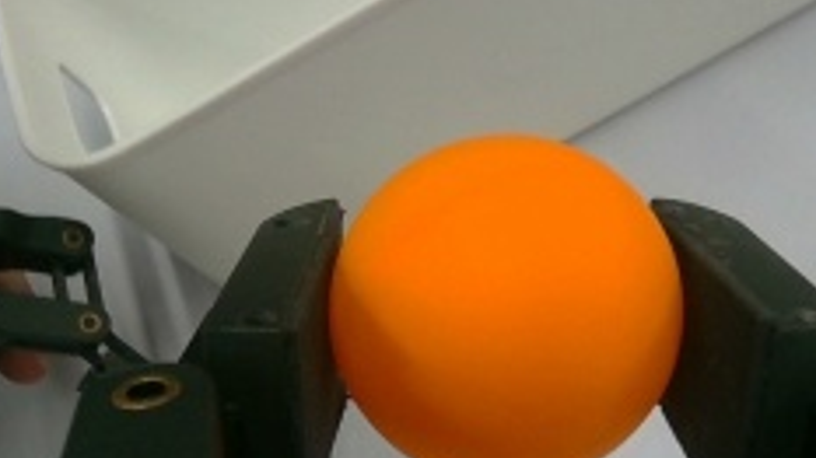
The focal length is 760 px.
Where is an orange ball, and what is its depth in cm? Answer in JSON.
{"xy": [506, 302], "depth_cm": 7.9}
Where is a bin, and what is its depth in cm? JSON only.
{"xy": [436, 5], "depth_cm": 17.7}
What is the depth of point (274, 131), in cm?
18.5
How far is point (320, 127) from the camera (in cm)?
19.2
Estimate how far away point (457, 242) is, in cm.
8.2
